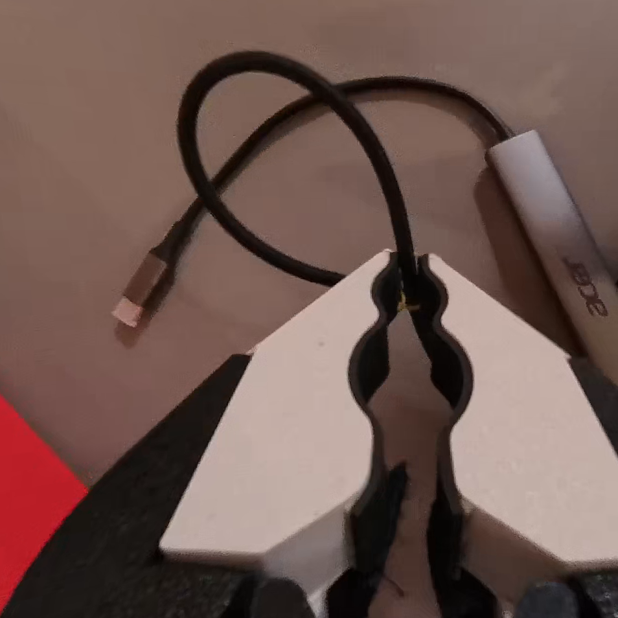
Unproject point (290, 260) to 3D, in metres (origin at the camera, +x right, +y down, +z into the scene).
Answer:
(-0.004, -0.017, 0.191)

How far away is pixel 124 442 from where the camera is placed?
0.759 ft

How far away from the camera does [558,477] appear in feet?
0.222

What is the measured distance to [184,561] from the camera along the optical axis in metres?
0.067

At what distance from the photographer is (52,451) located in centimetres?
24.0

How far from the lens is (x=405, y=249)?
0.138 m

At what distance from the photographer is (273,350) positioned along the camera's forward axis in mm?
101

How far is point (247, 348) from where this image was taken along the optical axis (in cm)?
21.8

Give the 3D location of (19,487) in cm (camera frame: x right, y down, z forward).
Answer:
(-9.7, 6.3, 20.7)

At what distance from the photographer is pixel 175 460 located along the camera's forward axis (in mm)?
81

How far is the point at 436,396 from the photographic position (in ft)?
0.642
